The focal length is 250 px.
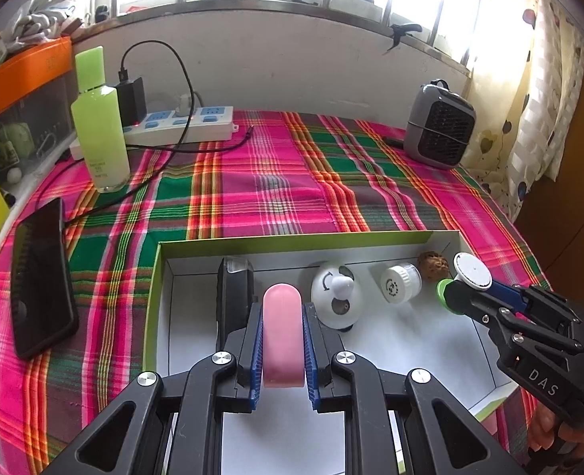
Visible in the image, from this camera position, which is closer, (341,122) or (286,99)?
(341,122)

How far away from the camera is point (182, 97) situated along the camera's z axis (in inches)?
11.15

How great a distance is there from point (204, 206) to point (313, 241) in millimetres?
109

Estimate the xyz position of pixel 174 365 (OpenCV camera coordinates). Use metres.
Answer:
(-0.068, 0.073, 0.116)

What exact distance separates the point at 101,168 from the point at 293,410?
26.3 cm

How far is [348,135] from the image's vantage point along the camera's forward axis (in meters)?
0.364

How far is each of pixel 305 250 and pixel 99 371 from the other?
161 mm

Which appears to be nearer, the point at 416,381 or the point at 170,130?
the point at 416,381

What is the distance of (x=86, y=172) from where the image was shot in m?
0.229

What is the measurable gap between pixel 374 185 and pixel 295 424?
251 millimetres

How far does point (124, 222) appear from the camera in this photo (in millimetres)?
183

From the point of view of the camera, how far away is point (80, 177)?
22.1 cm

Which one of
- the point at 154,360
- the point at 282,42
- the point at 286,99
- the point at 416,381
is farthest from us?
the point at 286,99

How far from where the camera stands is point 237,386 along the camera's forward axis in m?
0.068

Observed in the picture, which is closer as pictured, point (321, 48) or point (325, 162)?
point (325, 162)

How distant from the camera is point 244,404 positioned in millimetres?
64

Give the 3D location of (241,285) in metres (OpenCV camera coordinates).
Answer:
(-0.028, 0.026, 0.132)

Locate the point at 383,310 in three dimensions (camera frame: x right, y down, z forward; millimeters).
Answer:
(66, 52, 163)

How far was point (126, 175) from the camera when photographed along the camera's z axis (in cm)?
21.6

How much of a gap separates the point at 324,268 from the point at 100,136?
9.12 inches

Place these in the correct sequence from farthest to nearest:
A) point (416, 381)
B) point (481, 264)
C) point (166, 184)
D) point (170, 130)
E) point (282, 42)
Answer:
1. point (282, 42)
2. point (170, 130)
3. point (166, 184)
4. point (481, 264)
5. point (416, 381)

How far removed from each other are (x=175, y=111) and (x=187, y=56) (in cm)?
17.6

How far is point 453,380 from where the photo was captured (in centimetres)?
12.9
